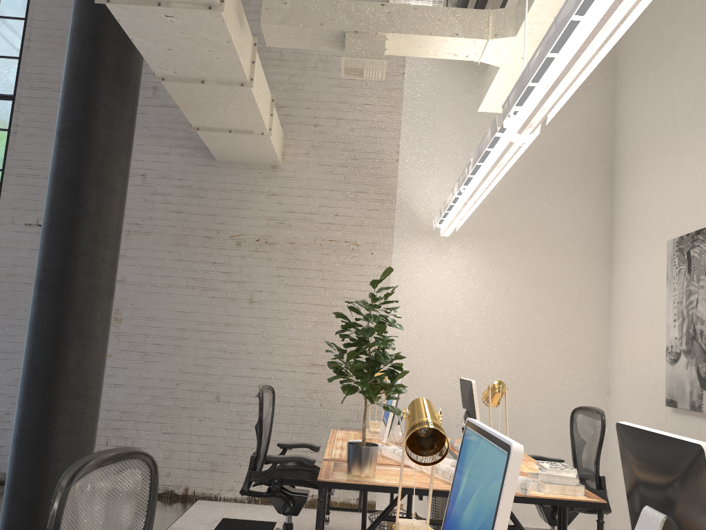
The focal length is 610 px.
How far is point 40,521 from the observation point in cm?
389

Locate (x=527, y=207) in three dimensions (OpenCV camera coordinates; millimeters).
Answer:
(1592, -613, 5590)

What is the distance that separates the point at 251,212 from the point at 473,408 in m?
2.72

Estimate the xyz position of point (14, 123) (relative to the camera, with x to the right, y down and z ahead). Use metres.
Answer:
(-3.15, -1.40, 5.69)

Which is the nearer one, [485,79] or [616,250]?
[485,79]

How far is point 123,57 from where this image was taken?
14.3 ft

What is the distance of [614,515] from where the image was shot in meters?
5.08

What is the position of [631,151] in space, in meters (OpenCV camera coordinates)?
(2.40, -1.06, 5.28)

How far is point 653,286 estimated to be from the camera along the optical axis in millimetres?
4695

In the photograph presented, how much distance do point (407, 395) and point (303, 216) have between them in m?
1.85

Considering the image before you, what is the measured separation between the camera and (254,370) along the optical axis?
213 inches

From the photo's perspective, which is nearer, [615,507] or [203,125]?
[203,125]

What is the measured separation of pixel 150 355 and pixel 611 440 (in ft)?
13.4

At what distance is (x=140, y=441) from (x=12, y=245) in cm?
213

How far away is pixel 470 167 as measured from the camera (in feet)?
11.7

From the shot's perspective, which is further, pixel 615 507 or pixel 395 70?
pixel 395 70

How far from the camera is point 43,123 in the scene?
5.69 m

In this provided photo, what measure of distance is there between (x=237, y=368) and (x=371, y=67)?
3030 millimetres

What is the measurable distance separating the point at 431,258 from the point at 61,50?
13.1 feet

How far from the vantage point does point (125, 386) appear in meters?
5.39

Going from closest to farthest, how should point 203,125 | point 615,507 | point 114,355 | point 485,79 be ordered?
1. point 485,79
2. point 203,125
3. point 615,507
4. point 114,355

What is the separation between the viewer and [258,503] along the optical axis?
17.3 feet

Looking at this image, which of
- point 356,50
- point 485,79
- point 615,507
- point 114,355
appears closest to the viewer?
point 356,50
